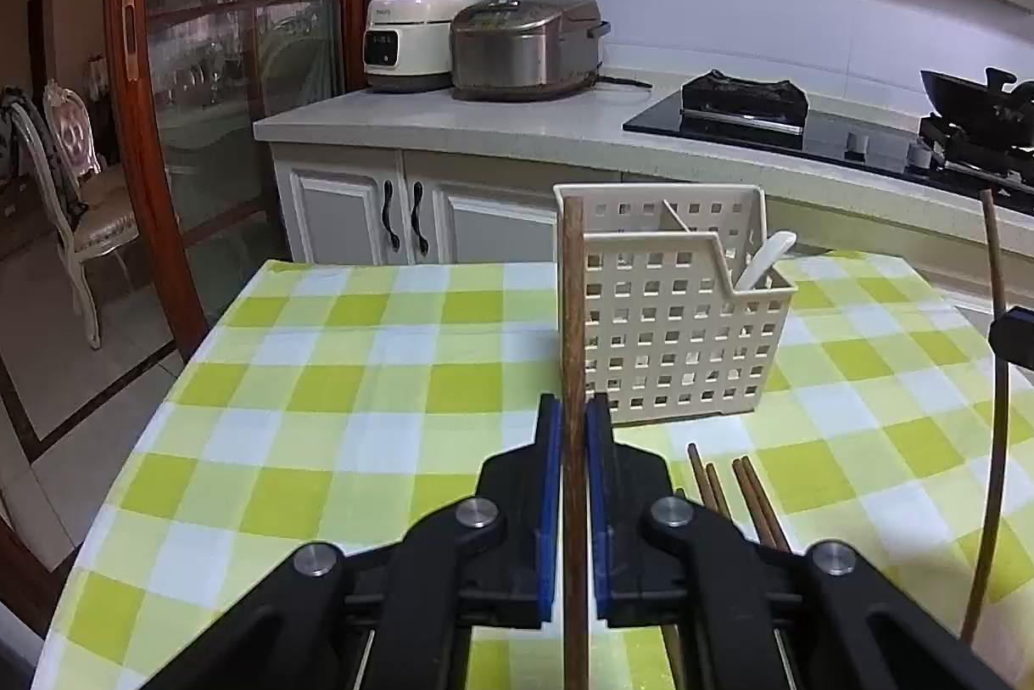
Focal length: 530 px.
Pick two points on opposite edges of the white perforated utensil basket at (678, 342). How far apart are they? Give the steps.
Actual size ≈ 16.2 cm
Edge pixels: (669, 184), (689, 416)
Size in pixels = √((689 - 669)² + (416 - 184)²) = 233 px
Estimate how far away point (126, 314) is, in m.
1.679
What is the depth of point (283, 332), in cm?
43.6
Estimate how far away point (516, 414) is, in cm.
36.4
